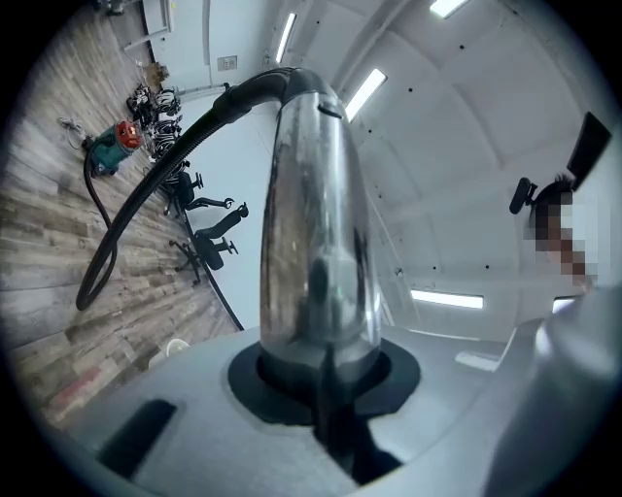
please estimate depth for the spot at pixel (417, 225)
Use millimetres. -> Roughly 2580 mm.
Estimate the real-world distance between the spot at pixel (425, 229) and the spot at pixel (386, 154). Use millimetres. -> It's about 1621 mm.
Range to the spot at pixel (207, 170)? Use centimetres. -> Roughly 234.7 cm from the viewpoint.
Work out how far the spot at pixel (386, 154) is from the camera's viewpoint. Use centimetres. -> About 237.1 cm from the camera.
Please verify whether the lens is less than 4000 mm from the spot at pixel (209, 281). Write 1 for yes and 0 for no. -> 1
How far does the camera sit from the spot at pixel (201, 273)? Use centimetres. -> Roughly 207.5 cm.
